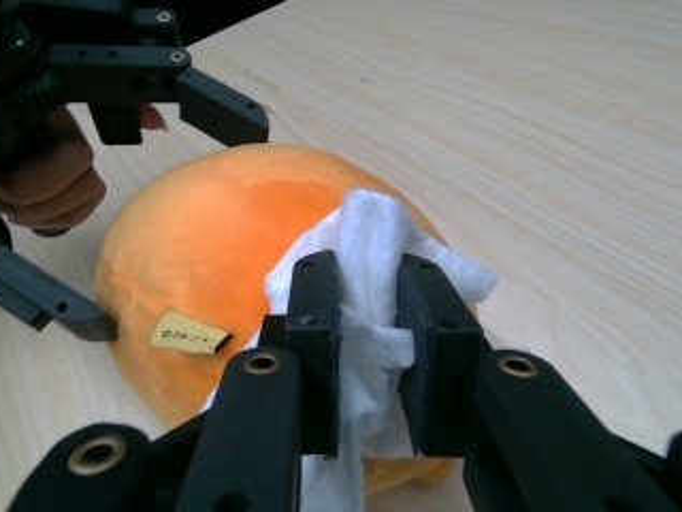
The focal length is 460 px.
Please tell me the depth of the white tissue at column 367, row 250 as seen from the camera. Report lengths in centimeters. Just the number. 10.5
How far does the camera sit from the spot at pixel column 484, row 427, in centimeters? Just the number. 6.7
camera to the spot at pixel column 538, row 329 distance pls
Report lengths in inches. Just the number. 8.5
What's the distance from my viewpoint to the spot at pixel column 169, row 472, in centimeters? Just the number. 5.9
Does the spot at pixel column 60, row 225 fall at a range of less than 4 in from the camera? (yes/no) no
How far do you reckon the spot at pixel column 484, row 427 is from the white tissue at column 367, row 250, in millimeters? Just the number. 48
